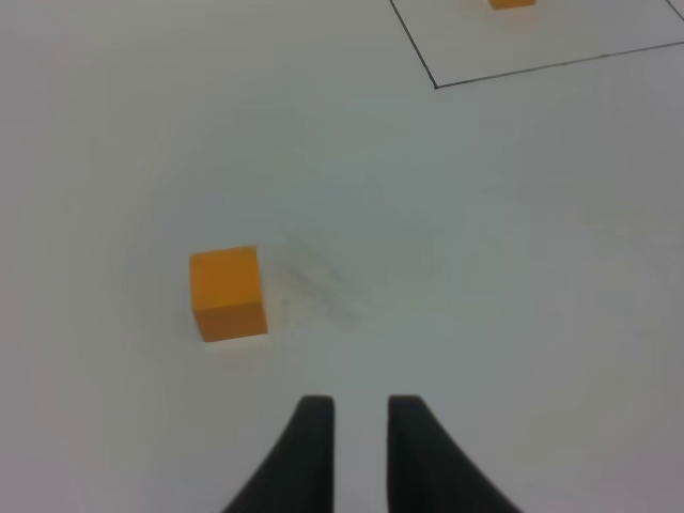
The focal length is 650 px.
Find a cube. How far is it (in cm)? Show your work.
Pixel: (224, 275)
Edges: (220, 250), (232, 338)
Span in pixels = √((232 - 220)² + (338 - 250)²) = 89 px
Real span ≈ 5.4 cm
Depth = focal length × real span / span in pixels = 650 × 5.4 / 89 = 39.4 cm
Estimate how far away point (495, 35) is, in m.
0.557
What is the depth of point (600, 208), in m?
0.457
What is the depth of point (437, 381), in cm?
38.5
